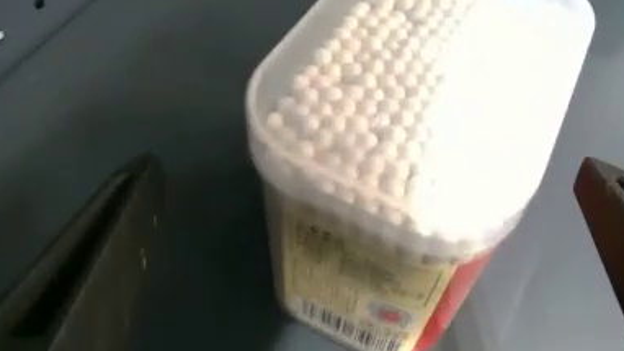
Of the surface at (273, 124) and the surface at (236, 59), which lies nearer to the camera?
the surface at (273, 124)
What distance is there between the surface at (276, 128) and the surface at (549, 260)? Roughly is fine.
11cm
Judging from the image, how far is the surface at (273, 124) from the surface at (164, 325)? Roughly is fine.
9cm
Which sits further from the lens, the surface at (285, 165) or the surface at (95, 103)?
the surface at (95, 103)
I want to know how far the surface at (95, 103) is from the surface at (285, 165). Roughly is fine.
15cm
